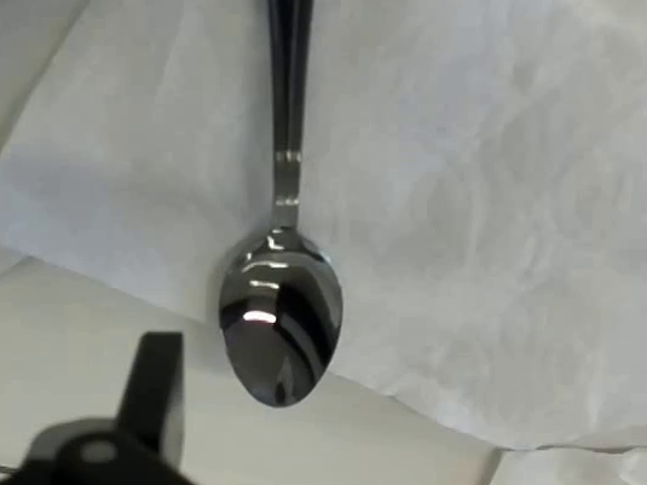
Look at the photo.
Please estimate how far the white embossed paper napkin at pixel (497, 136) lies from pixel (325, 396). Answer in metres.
0.109 m.

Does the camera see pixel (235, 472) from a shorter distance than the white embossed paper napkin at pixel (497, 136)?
No.

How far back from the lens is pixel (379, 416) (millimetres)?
299 mm.

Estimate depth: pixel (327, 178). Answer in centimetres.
22.5 cm.

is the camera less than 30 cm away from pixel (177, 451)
Yes.

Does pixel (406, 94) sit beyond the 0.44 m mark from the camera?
No.

